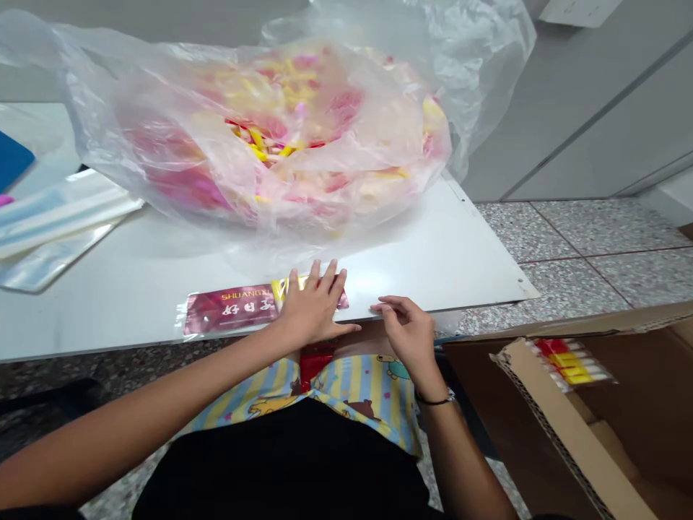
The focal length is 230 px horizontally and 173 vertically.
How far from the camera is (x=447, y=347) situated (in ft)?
1.783

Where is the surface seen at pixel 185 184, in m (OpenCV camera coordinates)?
(-0.227, -0.142, 0.316)

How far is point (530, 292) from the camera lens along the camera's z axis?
0.407m

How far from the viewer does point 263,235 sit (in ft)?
1.033

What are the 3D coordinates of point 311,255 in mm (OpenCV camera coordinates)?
(-58, -10, 371)

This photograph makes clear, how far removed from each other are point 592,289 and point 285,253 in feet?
5.904

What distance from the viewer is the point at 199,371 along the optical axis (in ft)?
0.713

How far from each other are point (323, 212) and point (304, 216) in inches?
1.21

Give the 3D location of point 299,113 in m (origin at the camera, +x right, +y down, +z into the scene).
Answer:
(-0.090, -0.373, 0.431)

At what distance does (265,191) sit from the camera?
30.0 cm

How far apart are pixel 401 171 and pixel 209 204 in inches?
12.15

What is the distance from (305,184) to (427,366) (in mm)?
364

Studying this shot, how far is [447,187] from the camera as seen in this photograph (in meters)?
0.559

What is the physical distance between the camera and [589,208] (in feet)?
5.624

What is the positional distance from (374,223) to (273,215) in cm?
16.1

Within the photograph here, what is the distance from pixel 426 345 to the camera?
0.912 feet

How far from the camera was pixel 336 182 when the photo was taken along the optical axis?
0.365 metres

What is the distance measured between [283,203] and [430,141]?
0.279 meters
